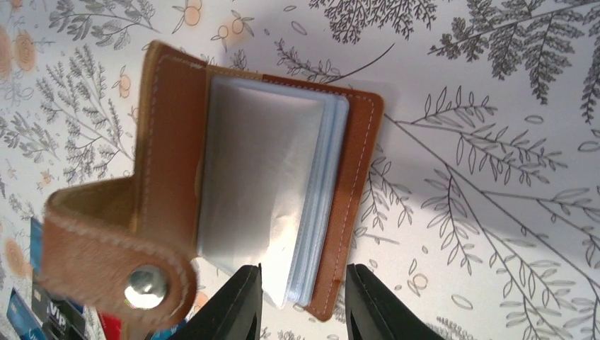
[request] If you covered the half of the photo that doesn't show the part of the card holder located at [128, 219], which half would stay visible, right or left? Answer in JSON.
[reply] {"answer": "left"}
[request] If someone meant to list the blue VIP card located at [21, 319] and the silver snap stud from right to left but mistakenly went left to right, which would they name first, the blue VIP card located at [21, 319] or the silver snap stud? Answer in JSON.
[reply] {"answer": "the blue VIP card"}
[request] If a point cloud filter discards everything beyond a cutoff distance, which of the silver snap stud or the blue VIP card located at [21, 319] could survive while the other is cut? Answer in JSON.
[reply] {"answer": "the silver snap stud"}
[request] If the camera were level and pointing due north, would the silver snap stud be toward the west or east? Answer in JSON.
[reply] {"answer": "west"}
